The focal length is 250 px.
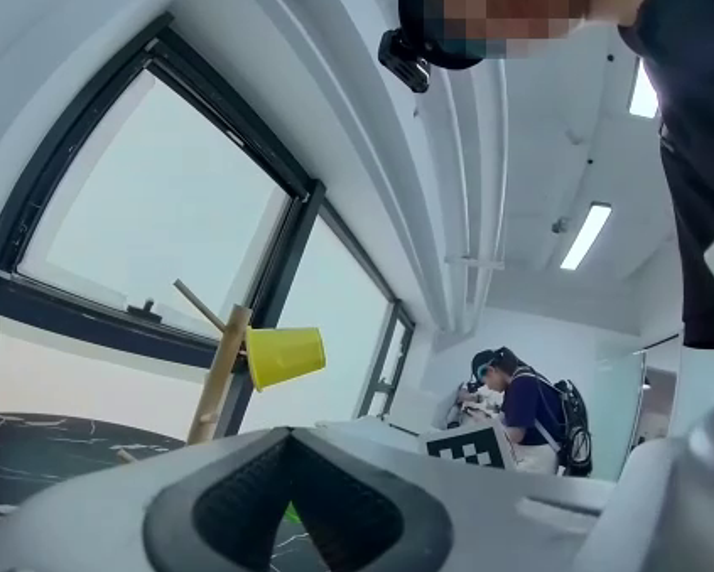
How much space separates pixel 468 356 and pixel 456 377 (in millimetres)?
363

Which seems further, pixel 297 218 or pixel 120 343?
pixel 297 218

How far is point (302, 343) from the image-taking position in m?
0.25

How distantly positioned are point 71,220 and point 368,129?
113.8 cm

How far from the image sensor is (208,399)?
20.9 cm

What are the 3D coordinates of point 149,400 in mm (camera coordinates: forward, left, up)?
(613, 671, -387)

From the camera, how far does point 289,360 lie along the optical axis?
0.24 meters

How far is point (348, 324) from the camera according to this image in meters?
1.86

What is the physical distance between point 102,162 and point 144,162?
0.419 feet

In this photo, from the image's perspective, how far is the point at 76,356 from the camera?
0.41m

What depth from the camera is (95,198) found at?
445 millimetres

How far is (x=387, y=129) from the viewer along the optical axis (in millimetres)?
1091

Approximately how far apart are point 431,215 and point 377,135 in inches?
25.40

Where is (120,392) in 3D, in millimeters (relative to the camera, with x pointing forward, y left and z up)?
(525, 706, -330)

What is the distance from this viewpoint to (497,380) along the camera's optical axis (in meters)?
1.34

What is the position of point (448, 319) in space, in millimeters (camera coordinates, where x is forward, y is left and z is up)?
(3637, -1293, -460)

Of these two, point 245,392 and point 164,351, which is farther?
point 245,392

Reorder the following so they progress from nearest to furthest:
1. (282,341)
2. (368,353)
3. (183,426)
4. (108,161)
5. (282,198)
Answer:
(282,341) → (108,161) → (183,426) → (282,198) → (368,353)

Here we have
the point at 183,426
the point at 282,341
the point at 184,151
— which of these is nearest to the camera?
the point at 282,341

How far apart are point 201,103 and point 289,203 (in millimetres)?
554

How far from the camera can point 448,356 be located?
3964 mm

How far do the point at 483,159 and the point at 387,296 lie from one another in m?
1.57

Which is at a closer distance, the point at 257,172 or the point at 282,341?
the point at 282,341
